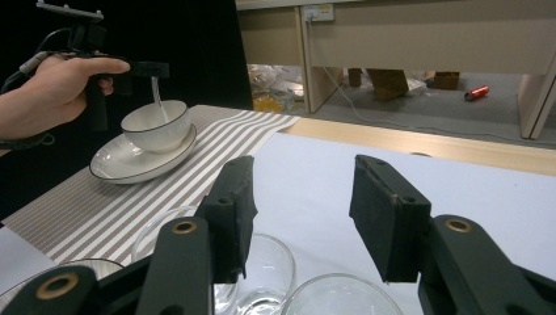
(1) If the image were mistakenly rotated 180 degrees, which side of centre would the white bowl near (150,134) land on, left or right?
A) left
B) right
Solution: B) right
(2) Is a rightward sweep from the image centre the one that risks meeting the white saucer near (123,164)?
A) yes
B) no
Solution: B) no
